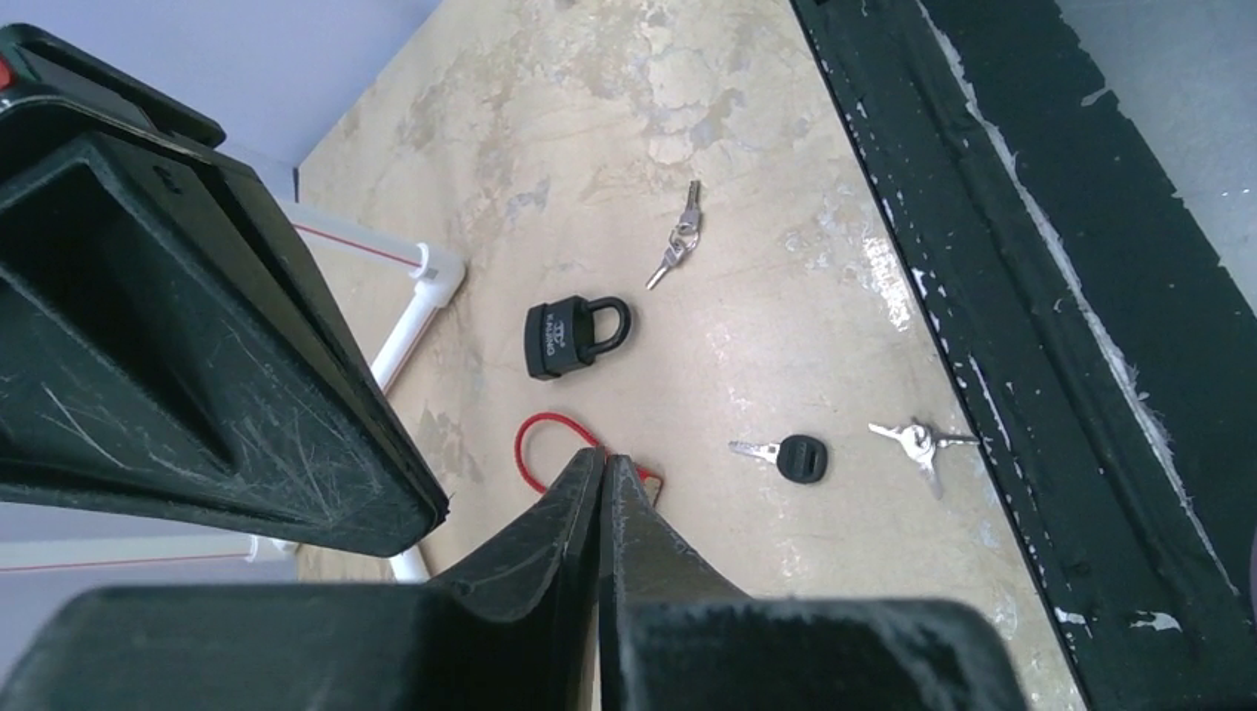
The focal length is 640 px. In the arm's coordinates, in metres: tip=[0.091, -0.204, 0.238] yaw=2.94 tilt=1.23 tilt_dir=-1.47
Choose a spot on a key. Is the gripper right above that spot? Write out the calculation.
Key: at (801, 455)
Where the gripper would land: (914, 504)
Gap right in the picture ≈ -0.056 m
Gap up in the picture ≈ 0.028 m
Picture right, in the arm's axes = (cos(yaw), sin(yaw)) = (cos(2.94), sin(2.94)) = (-0.980, 0.200)
Picture up, in the arm's axes = (-sin(yaw), cos(yaw)) = (-0.200, -0.980)
Move = gap right × picture right + gap up × picture up = -0.056 × (-0.980, 0.200) + 0.028 × (-0.200, -0.980) = (0.049, -0.039) m
Target = tip + move = (0.091, -0.204) + (0.049, -0.039) = (0.140, -0.243) m
Distance to move = √(0.049² + (-0.039)²) = 0.063 m
Lined up (within 0.02 m)? 0.063 ≥ 0.02, so no
